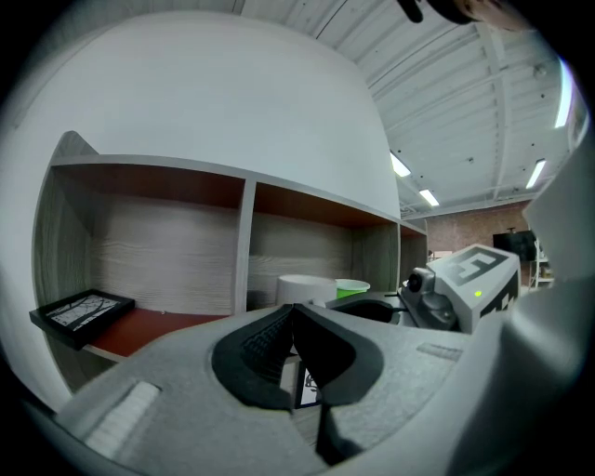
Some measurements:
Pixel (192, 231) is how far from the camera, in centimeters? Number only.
21.3
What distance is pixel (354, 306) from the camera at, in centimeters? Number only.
13.5
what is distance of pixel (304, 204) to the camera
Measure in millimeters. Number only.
214
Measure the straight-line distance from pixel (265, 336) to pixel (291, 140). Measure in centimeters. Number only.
39.6
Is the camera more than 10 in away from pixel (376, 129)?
yes
